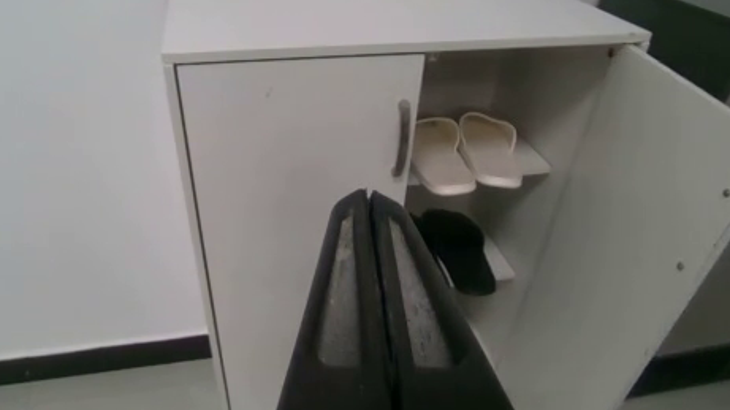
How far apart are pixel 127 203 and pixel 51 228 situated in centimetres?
13.2

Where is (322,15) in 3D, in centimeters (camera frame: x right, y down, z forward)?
(-4.6, -19.7, 54.8)

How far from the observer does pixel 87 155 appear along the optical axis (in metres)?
0.75

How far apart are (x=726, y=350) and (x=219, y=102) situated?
1.21 meters

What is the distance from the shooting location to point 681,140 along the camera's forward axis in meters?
0.52

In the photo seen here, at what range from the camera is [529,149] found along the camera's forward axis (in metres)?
0.77

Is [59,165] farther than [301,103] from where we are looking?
Yes

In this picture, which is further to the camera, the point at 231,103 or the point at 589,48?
the point at 589,48

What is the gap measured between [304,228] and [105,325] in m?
0.59

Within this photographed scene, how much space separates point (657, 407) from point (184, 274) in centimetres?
102.0

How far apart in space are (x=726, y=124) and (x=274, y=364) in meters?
0.59

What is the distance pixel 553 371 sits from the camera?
0.76 m

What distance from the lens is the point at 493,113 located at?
34.65 inches

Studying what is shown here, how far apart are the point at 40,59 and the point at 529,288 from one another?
767 mm

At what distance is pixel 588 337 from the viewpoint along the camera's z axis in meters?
0.68

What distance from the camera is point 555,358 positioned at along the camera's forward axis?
75.6 centimetres

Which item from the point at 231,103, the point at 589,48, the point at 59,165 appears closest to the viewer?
the point at 231,103

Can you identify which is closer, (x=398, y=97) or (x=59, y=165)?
(x=398, y=97)

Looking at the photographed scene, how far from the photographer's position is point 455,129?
28.58 inches

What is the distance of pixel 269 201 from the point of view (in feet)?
1.82

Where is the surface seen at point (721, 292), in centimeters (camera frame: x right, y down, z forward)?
(62.4, 15.5, 94.9)

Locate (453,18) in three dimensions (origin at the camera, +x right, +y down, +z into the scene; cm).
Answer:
(9.1, -19.4, 56.1)

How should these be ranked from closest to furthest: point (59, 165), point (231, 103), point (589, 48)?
point (231, 103), point (589, 48), point (59, 165)
